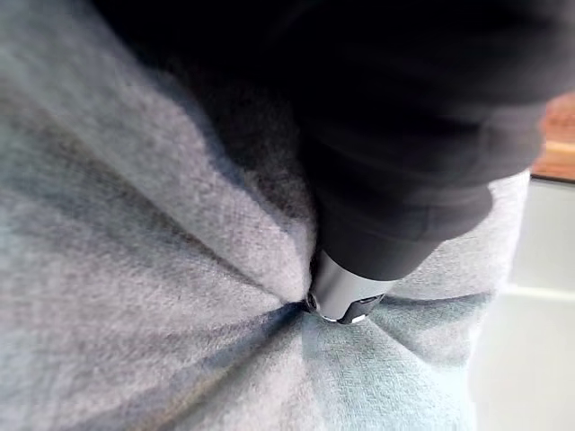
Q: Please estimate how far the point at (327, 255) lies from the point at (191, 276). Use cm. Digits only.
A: 3.4
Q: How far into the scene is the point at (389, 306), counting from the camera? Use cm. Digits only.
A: 11.5
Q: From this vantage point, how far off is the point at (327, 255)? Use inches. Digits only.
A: 2.8
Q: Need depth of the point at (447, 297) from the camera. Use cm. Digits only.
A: 10.4
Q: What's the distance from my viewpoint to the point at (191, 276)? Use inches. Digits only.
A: 2.4
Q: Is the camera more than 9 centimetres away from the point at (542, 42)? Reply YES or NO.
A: NO.
